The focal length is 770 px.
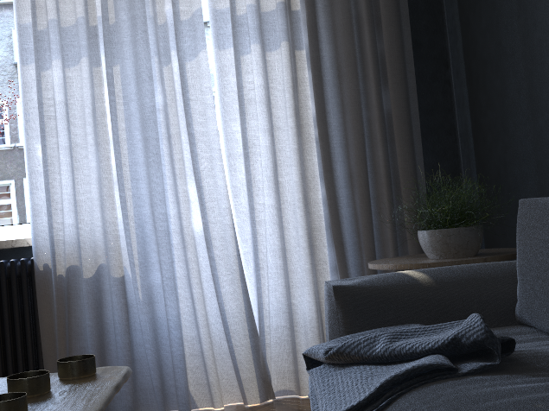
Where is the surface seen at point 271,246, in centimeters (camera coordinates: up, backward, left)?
(-19, -354, 1)

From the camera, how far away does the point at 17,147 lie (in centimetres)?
384

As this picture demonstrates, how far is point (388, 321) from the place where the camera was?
2356 mm

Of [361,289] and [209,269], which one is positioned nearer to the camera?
[361,289]

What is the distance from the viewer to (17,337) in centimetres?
345

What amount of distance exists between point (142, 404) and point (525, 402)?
7.67 ft

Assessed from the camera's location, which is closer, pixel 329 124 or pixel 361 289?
pixel 361 289

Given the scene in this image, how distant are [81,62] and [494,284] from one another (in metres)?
2.12

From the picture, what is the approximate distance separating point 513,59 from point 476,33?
0.42 m

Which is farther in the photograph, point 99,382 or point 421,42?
point 421,42

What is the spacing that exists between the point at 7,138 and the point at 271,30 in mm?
1443

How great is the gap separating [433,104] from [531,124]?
899 mm

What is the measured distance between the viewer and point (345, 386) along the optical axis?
6.30 ft

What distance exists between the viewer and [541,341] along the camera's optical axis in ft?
6.72

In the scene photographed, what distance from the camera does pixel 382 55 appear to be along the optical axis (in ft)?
11.9

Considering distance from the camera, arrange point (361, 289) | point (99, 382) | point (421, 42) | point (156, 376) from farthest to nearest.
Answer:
point (421, 42) > point (156, 376) > point (361, 289) > point (99, 382)

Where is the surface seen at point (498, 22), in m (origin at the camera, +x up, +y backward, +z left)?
(0.76, -3.15, -0.92)

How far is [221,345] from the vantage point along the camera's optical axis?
3484mm

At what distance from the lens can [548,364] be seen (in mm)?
1734

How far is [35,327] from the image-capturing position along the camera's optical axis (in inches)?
140

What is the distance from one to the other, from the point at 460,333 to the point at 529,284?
0.42 metres

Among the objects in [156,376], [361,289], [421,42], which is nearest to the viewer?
[361,289]

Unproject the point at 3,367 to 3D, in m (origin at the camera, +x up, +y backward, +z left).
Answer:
(-0.73, -3.49, 1.23)
